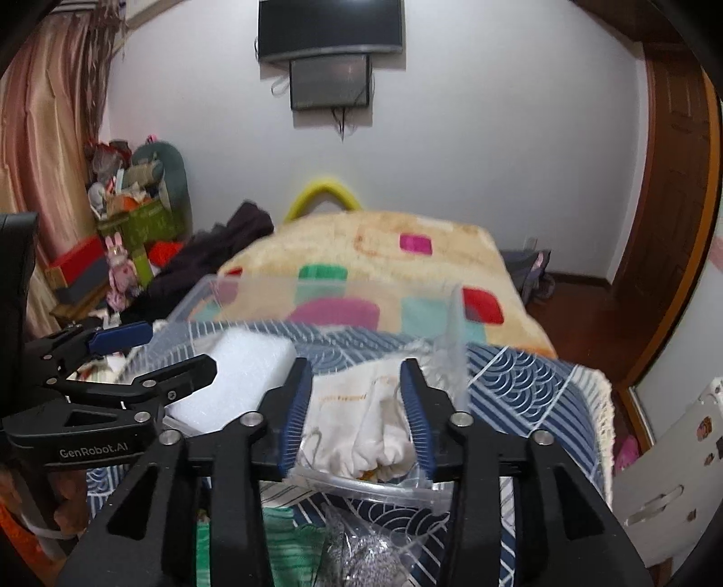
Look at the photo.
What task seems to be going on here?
Someone seems to be using hand-held grippers to put items into or take them out of a container.
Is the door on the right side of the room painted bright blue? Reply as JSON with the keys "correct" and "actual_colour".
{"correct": false, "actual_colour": "brown"}
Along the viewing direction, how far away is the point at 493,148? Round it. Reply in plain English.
In this image, the depth of the point at 493,148 is roughly 47 inches.
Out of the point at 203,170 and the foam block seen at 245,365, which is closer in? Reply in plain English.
Between the point at 203,170 and the foam block seen at 245,365, the lens is nearest to the foam block seen at 245,365.
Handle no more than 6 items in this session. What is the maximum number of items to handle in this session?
The maximum is 6 items.
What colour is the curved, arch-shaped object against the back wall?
Yellow
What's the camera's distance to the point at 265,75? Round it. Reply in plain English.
The point at 265,75 sits 42 inches from the camera.
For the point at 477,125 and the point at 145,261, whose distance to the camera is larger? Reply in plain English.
Measured from the camera, the farther of the point at 477,125 and the point at 145,261 is the point at 477,125.
